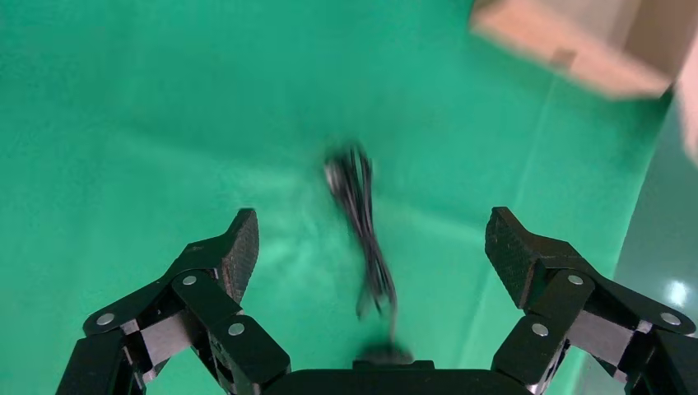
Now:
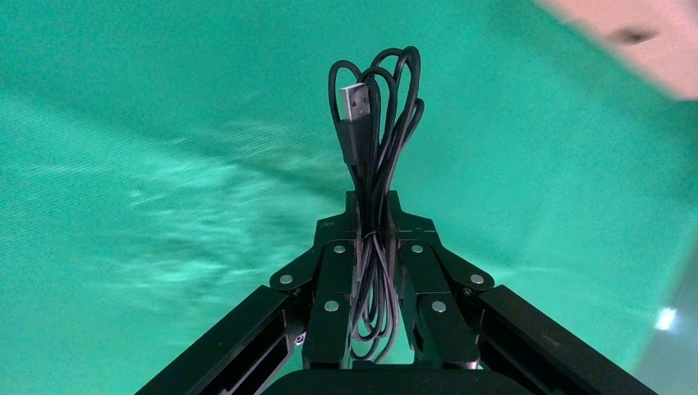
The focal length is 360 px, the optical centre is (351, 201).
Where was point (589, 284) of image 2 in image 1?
hidden
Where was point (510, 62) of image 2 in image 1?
[481, 86]
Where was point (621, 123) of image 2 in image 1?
[570, 118]
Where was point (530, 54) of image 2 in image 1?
[494, 79]
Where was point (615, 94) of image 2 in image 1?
[561, 98]
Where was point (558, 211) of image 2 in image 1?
[532, 188]
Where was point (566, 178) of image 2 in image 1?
[534, 162]
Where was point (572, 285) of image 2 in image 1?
hidden
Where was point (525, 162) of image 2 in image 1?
[502, 155]
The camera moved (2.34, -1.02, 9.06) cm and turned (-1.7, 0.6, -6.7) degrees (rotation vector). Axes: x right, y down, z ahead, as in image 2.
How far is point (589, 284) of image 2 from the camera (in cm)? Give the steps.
Match in image 1: hidden, so can't triangulate
Depth by eye ≈ 27.9 cm
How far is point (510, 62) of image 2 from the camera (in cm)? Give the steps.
Match in image 1: (481, 86)
Lens distortion: small
Without the rotation = (481, 86) rotated by (1.7, -0.6, 6.7) degrees = (491, 91)
Parallax in y = 91 - 62 = 29 px
Pixels from centre = 91 - 201 = -110 px
Depth = (focal length * move down - pixels from centre * move ahead) / parallax = (360 * (-1.02) - (-110) * 9.06) / 29 = (-367.2 - (-996.6)) / 29 = 629.4 / 29 = 21.7 cm
